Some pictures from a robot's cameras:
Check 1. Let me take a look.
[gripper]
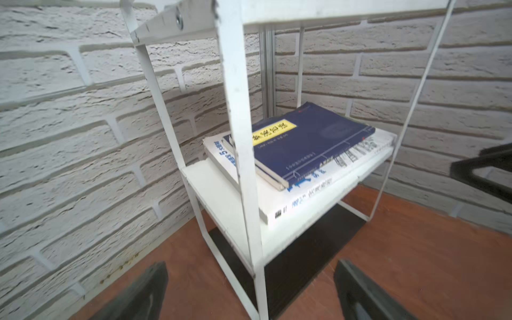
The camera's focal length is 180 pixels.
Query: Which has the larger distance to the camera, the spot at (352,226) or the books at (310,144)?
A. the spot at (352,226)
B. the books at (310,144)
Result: A.
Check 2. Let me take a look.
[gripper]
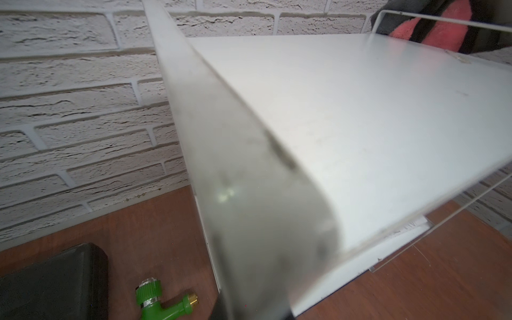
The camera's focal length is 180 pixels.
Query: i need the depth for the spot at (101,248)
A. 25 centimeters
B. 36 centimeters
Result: B.
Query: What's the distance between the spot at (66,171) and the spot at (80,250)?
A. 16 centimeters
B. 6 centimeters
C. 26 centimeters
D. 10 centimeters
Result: A.
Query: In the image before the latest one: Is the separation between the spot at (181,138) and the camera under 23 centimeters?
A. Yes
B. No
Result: B.
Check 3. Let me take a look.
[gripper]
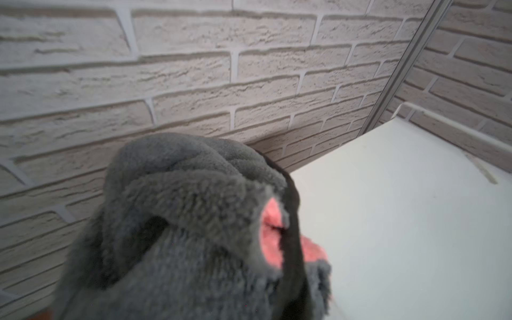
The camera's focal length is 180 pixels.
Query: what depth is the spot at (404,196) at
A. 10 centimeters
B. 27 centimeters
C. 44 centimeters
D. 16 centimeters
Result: D.
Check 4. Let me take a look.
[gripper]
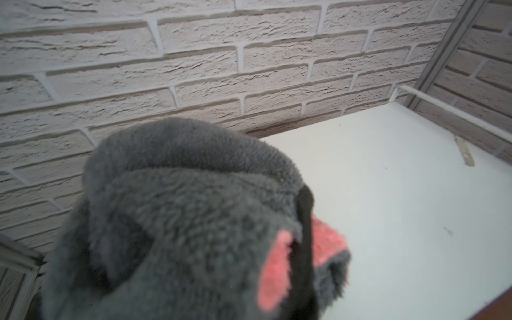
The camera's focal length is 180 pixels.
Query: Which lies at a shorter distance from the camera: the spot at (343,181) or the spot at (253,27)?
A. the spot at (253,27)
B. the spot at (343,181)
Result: B.
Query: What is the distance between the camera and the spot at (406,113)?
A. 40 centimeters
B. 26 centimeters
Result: B.
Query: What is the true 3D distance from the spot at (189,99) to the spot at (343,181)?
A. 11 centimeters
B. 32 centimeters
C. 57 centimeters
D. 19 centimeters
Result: B.
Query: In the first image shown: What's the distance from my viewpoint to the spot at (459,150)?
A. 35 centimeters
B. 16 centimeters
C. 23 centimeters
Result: A.
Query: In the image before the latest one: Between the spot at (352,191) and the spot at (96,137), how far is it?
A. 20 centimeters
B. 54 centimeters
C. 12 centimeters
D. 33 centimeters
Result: D.
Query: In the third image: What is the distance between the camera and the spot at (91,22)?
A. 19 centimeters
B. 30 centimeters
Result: A.
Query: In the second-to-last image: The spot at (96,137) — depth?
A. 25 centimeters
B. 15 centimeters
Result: A.
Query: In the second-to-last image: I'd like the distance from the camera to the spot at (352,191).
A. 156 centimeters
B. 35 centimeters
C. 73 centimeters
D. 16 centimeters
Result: D.
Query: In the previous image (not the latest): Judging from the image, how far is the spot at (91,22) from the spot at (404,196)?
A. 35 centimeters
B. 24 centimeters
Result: A.
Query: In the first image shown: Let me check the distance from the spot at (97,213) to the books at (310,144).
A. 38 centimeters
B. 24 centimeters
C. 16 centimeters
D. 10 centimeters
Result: A.
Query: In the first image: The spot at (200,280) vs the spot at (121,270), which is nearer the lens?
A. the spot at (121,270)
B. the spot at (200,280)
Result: B.
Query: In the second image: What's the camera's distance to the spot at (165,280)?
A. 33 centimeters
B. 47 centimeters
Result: A.
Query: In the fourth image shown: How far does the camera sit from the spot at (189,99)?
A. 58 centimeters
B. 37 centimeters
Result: B.
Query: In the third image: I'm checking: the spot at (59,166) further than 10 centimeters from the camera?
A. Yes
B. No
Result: A.
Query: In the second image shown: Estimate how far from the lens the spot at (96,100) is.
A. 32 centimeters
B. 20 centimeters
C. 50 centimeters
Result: A.
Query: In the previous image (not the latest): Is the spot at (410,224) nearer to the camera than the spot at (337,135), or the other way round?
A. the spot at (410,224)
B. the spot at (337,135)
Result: A.
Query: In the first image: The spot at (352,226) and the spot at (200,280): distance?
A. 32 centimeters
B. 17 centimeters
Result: A.
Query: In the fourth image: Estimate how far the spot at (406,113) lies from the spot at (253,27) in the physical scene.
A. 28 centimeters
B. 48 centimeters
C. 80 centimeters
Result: A.
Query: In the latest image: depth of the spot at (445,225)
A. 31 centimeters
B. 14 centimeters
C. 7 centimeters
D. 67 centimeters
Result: B.
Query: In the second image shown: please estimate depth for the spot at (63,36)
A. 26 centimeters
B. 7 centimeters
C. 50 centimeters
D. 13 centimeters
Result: A.
